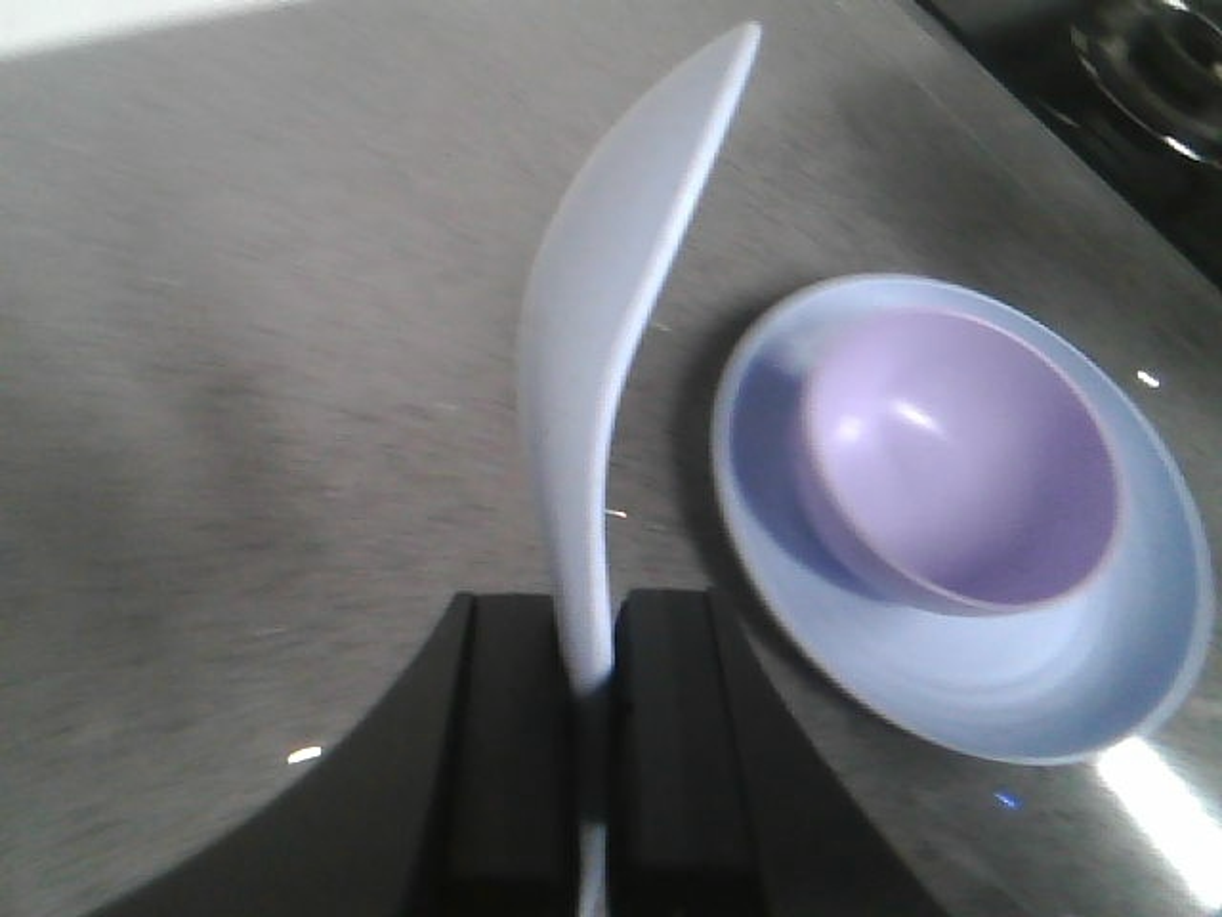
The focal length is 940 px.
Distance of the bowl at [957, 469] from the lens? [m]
0.423 m.

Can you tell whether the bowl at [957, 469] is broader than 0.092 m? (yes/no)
yes

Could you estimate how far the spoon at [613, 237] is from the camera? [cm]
10.8 cm, roughly.

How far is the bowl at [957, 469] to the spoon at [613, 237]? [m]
About 0.356 m.

